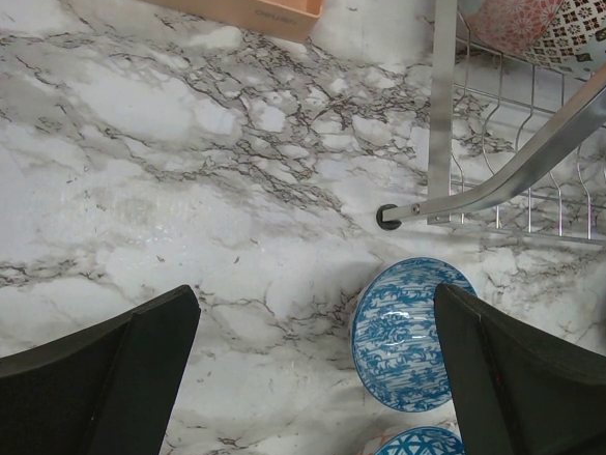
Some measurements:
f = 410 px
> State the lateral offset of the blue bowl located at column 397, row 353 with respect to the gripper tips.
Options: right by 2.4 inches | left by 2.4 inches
right by 2.4 inches
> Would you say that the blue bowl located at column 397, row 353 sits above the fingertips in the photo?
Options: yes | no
no
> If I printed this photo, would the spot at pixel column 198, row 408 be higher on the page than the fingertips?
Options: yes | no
no
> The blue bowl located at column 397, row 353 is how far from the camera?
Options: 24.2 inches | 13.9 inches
13.9 inches
